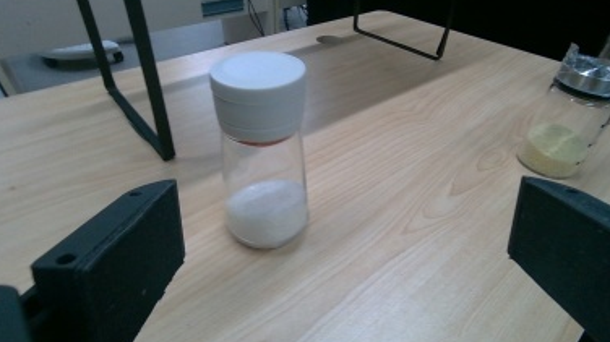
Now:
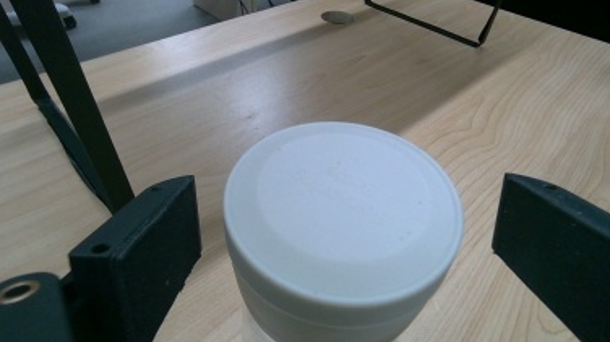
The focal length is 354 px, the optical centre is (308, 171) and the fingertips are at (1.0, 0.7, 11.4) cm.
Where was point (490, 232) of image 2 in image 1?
[406, 167]
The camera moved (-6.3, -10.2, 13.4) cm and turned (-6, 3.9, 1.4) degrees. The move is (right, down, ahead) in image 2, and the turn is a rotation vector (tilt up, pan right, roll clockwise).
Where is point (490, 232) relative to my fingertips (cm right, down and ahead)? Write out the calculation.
Same point in image 1: (406, 167)
Lens distortion: small
Without the rotation = (406, 167) rotated by (6, -3.9, -1.4) degrees = (380, 128)
Parallax in x = 380 - 490 = -110 px
Pixels from centre = 380 - 308 = 72 px
Depth = (focal length * move right - pixels from centre * move ahead) / parallax = (354 * (-6.3) - 72 * 13.4) / (-110) = (-2230.2 - 964.8) / (-110) = -3195 / (-110) = 29.0 cm
Right of the camera: about 15.0 cm
Down from the camera: about 5.1 cm
From the fingertips = (right, down, depth) - fingertips = (15.0, 5.1, 29.0) - (1.0, 0.7, 11.4) = (14.0, 4.4, 17.6) cm
Between the fingers? no
